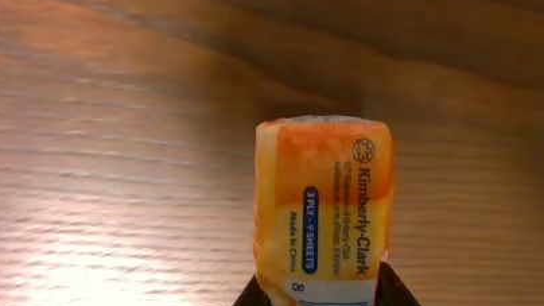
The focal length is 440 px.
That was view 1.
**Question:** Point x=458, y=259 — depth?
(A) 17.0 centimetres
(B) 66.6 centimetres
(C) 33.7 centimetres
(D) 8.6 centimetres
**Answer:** (A)

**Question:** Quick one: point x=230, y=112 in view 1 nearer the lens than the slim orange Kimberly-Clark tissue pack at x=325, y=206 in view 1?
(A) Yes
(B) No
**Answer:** (B)

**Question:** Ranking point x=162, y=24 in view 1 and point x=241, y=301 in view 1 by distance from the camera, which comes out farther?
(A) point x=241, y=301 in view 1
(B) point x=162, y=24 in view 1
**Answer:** (B)

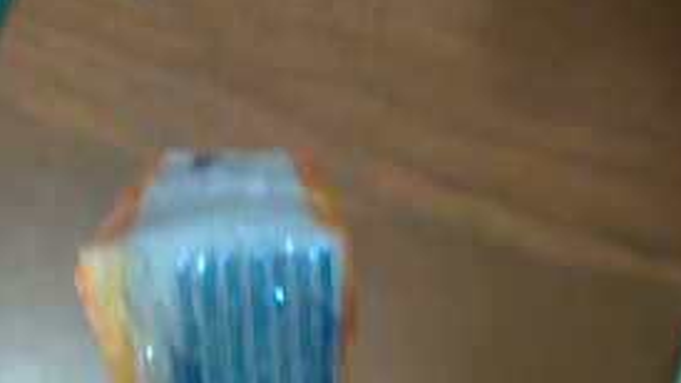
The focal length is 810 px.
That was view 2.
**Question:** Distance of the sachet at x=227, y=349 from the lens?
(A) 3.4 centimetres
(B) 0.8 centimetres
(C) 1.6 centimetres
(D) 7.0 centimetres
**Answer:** (D)

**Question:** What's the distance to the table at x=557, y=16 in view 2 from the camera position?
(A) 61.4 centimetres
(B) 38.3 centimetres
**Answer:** (B)

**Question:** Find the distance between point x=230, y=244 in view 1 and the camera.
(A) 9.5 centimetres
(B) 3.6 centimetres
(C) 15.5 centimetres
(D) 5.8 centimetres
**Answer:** (C)

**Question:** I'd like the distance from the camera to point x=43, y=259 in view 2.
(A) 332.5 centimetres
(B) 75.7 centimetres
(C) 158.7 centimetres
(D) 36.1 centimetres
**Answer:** (D)

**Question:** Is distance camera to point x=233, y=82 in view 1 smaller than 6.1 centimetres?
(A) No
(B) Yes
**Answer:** (A)

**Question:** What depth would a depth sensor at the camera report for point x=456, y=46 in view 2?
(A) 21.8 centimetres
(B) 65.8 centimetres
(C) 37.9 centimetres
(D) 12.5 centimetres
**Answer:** (C)

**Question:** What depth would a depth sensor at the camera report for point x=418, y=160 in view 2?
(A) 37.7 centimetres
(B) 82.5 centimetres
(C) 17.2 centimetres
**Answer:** (A)

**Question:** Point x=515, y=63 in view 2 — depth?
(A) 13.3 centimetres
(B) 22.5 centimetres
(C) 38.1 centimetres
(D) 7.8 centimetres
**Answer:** (C)

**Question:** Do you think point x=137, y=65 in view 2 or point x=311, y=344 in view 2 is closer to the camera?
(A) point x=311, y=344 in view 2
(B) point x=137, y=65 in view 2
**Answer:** (A)

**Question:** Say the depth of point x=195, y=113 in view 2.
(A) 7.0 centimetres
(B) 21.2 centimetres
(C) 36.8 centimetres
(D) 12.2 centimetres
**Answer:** (C)

